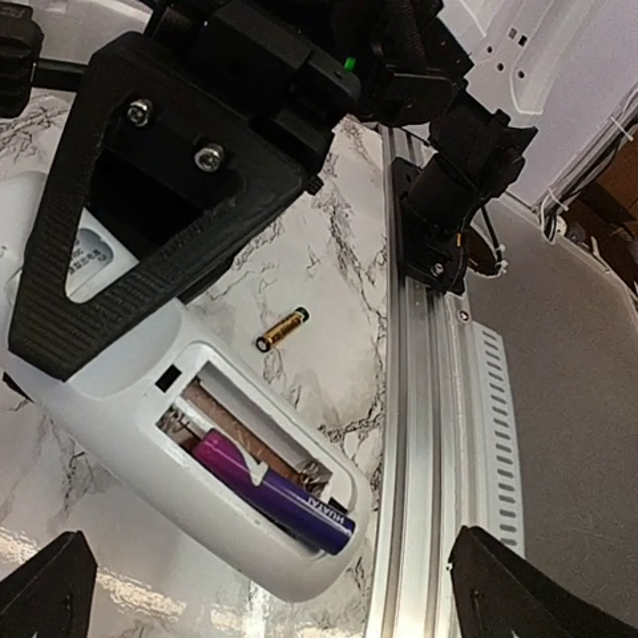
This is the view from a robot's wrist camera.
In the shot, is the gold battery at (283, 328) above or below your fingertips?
Above.

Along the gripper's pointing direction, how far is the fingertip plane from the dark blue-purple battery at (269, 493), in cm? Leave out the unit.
1.2

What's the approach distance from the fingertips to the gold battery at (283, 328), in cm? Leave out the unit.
18.9

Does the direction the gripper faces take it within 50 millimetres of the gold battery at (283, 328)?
Yes.

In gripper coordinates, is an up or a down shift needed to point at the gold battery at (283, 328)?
down

